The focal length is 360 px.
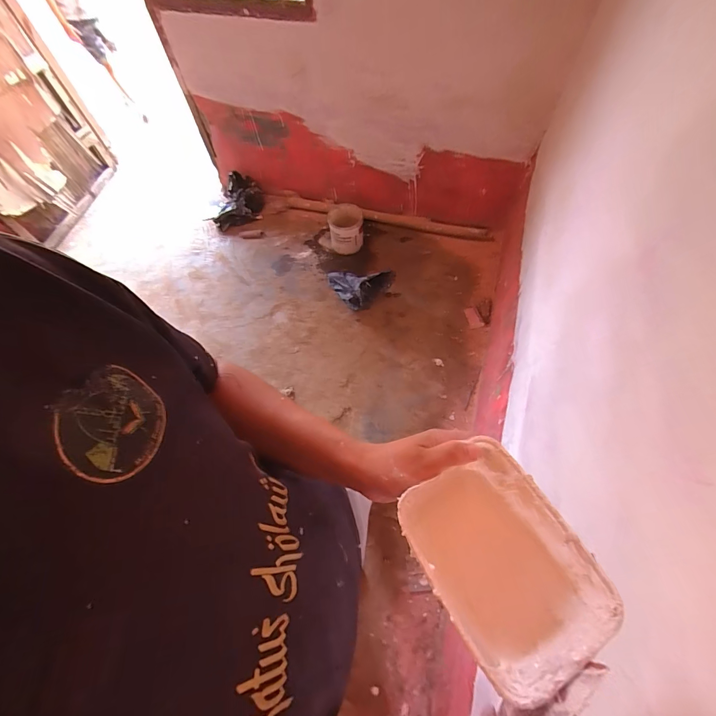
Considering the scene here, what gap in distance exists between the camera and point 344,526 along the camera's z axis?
0.415m

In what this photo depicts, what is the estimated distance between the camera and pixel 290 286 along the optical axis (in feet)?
6.336

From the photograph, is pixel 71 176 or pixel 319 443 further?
pixel 71 176

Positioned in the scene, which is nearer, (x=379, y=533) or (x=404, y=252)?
(x=379, y=533)

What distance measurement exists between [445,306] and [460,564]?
1.608 m

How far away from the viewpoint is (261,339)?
180.6 cm

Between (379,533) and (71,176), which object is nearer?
(379,533)

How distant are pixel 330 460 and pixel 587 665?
0.253 metres

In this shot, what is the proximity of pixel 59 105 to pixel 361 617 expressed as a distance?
288.3 cm

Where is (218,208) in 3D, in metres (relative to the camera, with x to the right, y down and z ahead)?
(-0.873, -0.931, 2.233)

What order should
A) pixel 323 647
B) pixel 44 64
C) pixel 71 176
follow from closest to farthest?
1. pixel 323 647
2. pixel 44 64
3. pixel 71 176

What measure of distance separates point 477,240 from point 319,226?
0.908 metres

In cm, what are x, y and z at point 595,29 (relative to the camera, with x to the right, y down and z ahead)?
(82.1, -113.3, 123.5)

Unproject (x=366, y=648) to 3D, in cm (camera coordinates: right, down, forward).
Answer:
(3.1, 99.4, 122.3)

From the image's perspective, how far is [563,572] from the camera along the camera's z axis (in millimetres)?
323

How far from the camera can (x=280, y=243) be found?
6.740ft

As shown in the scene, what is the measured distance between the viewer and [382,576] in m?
1.269

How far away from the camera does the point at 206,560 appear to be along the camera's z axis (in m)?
0.344

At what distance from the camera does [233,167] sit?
6.791ft

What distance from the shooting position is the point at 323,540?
0.358 meters

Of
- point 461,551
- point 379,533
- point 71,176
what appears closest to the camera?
point 461,551

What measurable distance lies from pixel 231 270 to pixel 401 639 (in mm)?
1859

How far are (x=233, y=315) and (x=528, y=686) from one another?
1.813 m
